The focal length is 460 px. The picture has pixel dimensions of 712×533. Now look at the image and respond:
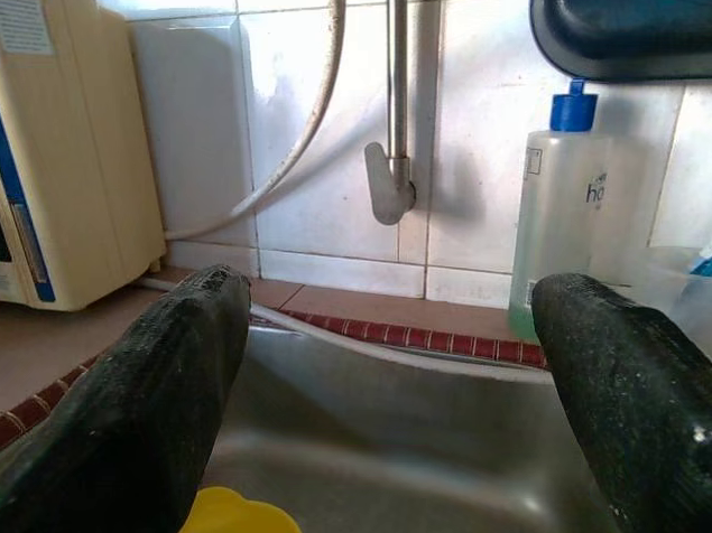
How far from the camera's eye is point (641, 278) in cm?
37.2

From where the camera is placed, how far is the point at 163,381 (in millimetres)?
62

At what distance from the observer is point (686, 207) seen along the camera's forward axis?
38.7 centimetres

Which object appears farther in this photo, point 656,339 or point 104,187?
point 104,187

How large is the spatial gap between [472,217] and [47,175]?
37.6 centimetres

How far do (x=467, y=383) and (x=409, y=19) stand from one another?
32.1 centimetres

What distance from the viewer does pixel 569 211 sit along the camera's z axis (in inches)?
13.78

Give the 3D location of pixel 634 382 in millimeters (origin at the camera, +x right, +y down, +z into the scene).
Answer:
(42, 17, 67)

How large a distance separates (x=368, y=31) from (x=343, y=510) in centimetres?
43.4

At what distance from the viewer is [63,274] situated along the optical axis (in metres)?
0.388

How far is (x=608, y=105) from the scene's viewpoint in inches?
14.78

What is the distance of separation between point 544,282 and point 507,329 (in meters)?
0.339

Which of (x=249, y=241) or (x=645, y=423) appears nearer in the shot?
(x=645, y=423)

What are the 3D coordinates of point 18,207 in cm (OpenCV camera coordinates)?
(-27.8, -4.9, 36.4)

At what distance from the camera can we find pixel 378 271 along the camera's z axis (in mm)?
481

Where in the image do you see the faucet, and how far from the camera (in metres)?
(393, 165), 0.394 metres

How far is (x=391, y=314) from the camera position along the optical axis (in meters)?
0.445

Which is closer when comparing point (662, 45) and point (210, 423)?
point (210, 423)
